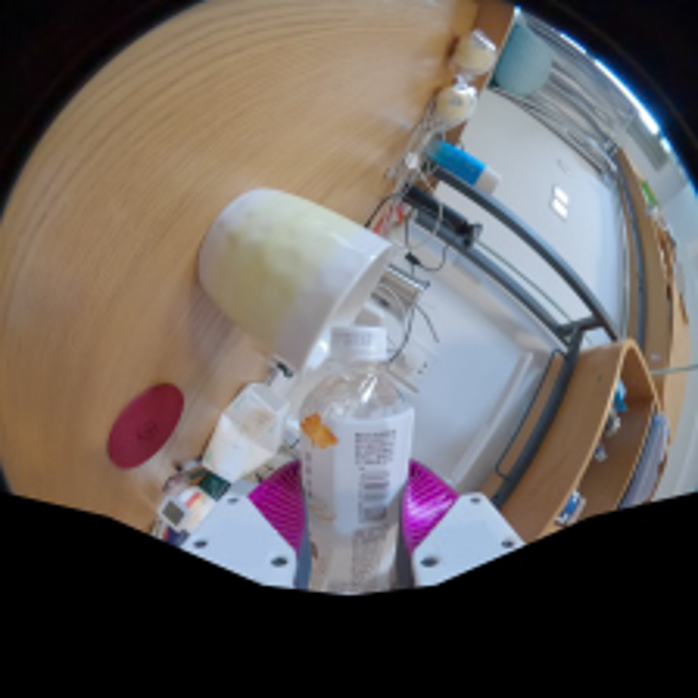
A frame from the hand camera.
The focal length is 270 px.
Operator: Give a pixel on a pale yellow-green cup, and its distance along the optical axis in centimeters. Answer "NOT_FOUND" if you can't see it.
Robot: x=291, y=263, 10.8 centimetres
Operator: I need the actual distance from the surface at x=325, y=500 to the dark red coaster-like disc seen at x=144, y=428, not the on-screen one. [centimeters] Tell me briefly. Answer "NOT_FOUND" if you can't see it.
Robot: About 14.8 centimetres.
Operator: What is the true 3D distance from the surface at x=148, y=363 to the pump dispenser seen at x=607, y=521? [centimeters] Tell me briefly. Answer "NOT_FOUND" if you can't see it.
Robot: NOT_FOUND
Operator: how far away is the surface at x=316, y=428 from the camera in this shot
[centimeters] Tell me briefly.
Robot: About 10.1 centimetres from the camera.
